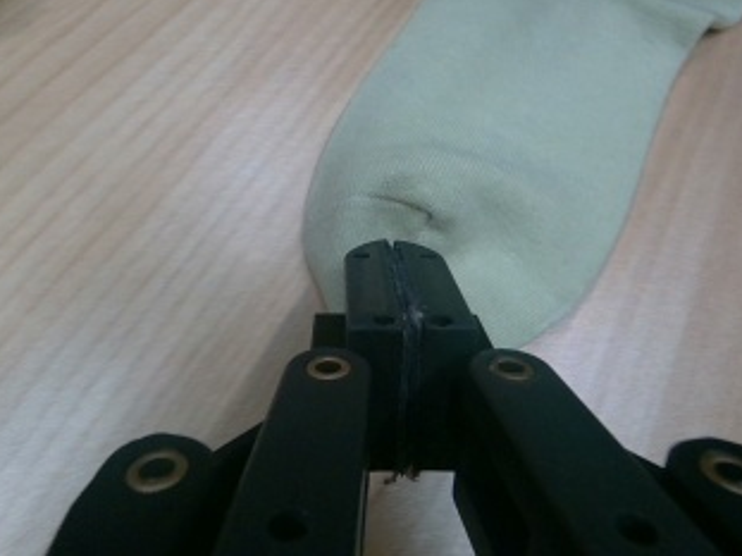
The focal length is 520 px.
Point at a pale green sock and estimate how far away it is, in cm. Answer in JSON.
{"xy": [480, 165], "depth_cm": 11.1}
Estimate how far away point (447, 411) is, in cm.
7.5
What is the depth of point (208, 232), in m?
0.12
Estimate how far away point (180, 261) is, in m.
0.11
